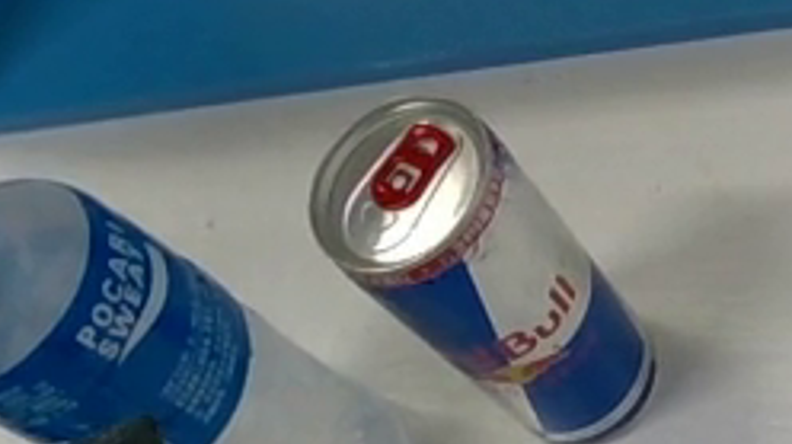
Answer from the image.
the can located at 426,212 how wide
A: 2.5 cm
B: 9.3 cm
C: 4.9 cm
C
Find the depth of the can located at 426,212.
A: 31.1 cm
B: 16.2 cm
A
